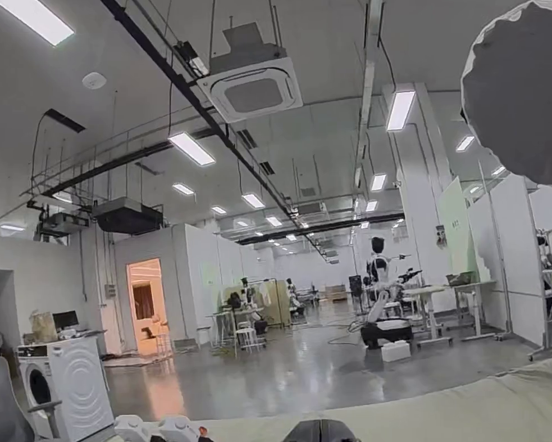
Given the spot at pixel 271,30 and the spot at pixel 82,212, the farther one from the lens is the spot at pixel 82,212.
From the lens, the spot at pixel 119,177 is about 7.4 meters away.
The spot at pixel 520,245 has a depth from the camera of 2.5 meters.
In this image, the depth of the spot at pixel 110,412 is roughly 2.3 meters.
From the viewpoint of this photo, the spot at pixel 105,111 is 6.0 meters away.
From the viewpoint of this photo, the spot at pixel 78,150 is 6.9 meters away.
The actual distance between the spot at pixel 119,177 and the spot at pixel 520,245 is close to 8.1 meters.
